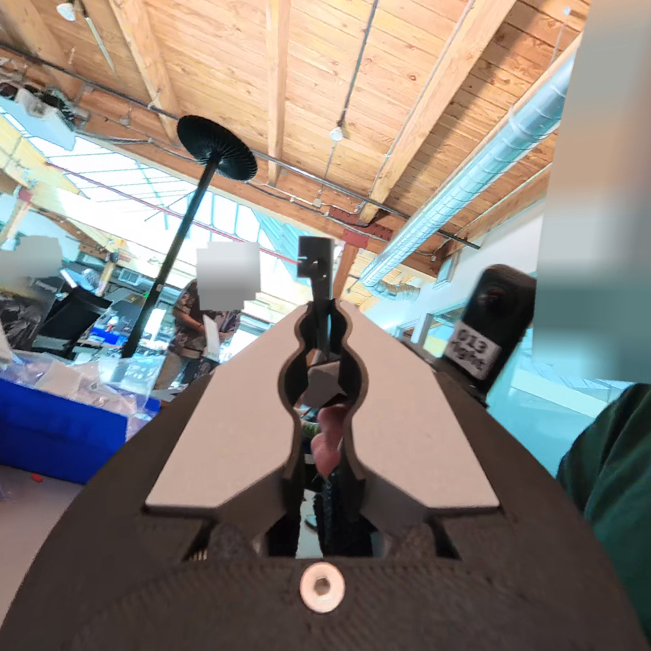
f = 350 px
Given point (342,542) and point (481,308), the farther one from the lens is point (481,308).
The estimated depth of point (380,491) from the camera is 0.07 m.
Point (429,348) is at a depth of 4.62 m.
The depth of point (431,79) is 2.76 m.
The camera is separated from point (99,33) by 3.54 m.
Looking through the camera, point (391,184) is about 3.70 m away.
